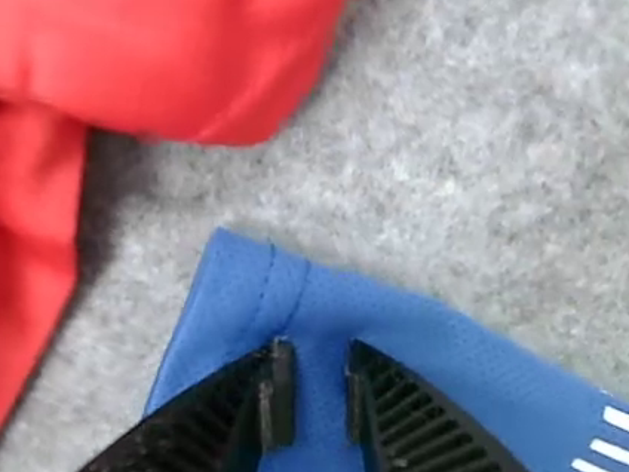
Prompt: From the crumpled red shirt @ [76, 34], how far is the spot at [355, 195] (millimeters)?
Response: Roughly 53 millimeters.

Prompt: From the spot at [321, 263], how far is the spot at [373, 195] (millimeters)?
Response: Roughly 15 millimeters.

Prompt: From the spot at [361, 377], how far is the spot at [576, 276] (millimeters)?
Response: Roughly 44 millimeters.

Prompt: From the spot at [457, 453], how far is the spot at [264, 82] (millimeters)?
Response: Roughly 57 millimeters.

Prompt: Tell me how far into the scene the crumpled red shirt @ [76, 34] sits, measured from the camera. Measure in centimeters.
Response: Roughly 7.8 centimeters.

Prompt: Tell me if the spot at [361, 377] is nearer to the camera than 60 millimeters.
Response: No.

